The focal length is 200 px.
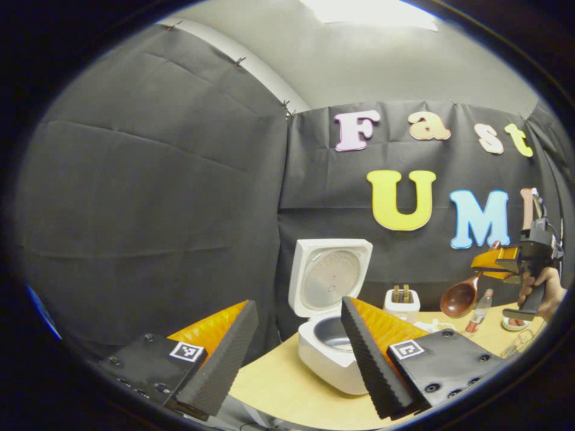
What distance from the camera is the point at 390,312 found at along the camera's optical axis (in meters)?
0.519

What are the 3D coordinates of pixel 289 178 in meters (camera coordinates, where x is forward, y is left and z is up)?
(1.176, -0.012, 0.262)

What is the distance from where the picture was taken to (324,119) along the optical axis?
1.160m

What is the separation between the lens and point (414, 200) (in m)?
0.780

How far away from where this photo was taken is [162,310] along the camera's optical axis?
0.504 metres

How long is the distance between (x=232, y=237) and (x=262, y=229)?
0.218 metres

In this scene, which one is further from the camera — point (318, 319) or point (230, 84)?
point (230, 84)

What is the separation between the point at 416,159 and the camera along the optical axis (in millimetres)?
793

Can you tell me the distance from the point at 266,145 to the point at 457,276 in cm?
134.7

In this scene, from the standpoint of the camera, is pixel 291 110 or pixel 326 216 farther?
pixel 291 110

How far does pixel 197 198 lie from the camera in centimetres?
69.2

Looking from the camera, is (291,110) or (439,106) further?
(291,110)

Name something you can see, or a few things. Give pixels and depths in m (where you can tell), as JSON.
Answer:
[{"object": "reddish-brown wooden spoon", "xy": [459, 297]}, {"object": "white rice cooker", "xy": [327, 350], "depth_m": 0.339}, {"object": "pale wooden table", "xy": [280, 389]}]

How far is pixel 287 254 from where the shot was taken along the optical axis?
108.2 centimetres

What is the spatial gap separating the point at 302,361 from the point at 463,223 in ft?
3.090

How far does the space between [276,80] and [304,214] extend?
8.440ft

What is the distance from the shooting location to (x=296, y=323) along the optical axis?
3.423 feet

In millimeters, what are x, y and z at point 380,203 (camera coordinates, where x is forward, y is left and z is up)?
(856, -454, 67)
